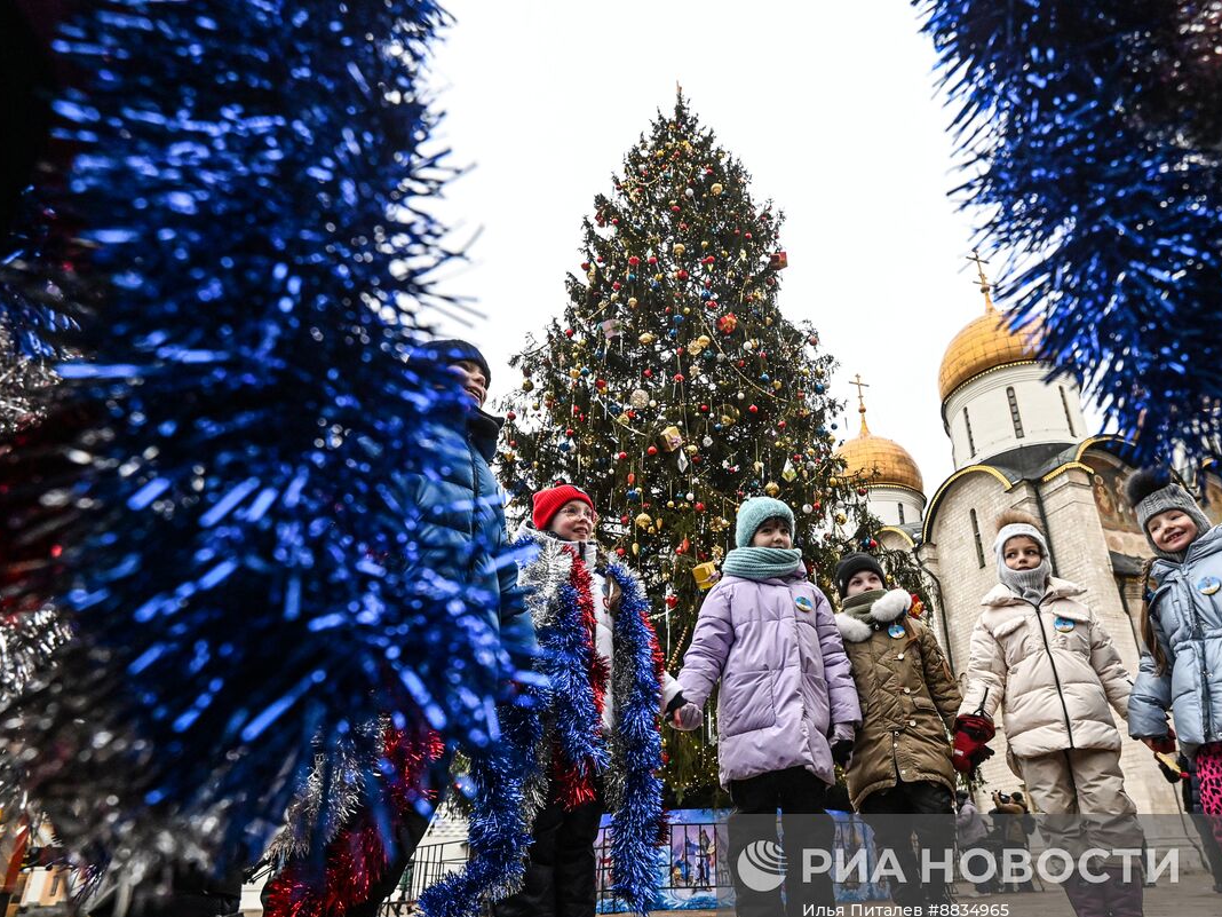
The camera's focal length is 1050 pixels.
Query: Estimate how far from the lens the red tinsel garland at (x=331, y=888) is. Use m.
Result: 1.635 metres or so.
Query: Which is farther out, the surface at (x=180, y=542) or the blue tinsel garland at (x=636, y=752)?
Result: The blue tinsel garland at (x=636, y=752) is further away.
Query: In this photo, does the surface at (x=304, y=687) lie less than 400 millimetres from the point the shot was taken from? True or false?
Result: False
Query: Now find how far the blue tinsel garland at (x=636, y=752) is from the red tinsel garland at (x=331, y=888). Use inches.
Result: About 28.9 inches.
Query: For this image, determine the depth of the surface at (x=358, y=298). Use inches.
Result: The depth is 29.9 inches.
